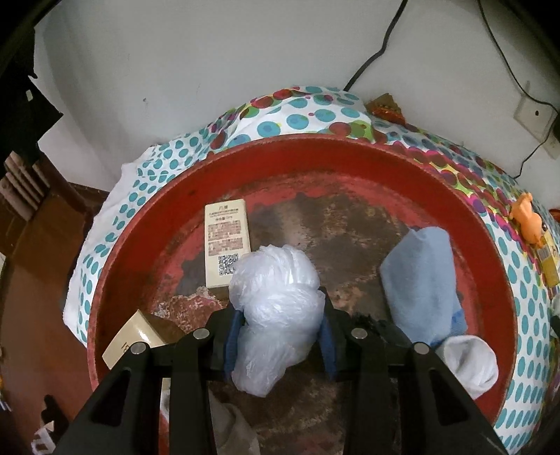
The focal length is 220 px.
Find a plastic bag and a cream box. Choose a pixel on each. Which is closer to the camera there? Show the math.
Plastic bag: pixel (276, 315), depth ≈ 8.8 cm
Cream box: pixel (226, 241), depth ≈ 13.2 cm
Comparison: 8.8 < 13.2
Closer: plastic bag
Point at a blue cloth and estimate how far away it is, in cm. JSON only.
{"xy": [420, 276], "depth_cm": 11.1}
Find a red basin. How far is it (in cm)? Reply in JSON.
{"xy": [304, 154], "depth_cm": 18.2}
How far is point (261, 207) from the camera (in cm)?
18.1
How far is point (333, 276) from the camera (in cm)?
15.0
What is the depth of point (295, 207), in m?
0.180
